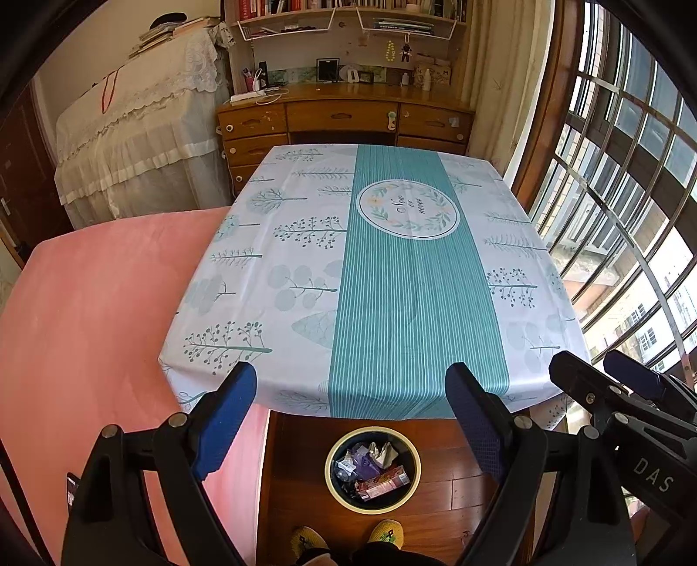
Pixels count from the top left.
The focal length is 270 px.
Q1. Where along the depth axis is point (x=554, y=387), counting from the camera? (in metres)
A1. about 0.292 m

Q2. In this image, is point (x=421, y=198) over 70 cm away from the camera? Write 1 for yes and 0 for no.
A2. 0

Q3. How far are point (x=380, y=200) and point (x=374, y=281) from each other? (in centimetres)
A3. about 21.0 cm

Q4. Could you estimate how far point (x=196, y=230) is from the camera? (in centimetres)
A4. about 65.7 cm

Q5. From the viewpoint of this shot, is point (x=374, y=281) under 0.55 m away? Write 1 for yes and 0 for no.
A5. 1

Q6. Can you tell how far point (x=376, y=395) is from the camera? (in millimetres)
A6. about 292 mm

